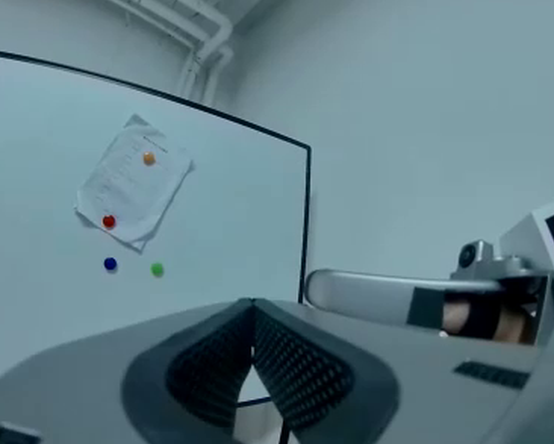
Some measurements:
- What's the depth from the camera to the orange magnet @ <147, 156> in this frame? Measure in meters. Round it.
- 0.51 m
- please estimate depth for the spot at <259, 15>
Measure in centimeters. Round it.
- 167 cm
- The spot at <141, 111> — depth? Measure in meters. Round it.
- 0.50 m
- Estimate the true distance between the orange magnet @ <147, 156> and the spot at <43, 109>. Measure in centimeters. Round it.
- 31 cm
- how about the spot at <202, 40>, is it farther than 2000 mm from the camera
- no
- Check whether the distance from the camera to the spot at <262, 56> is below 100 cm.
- no
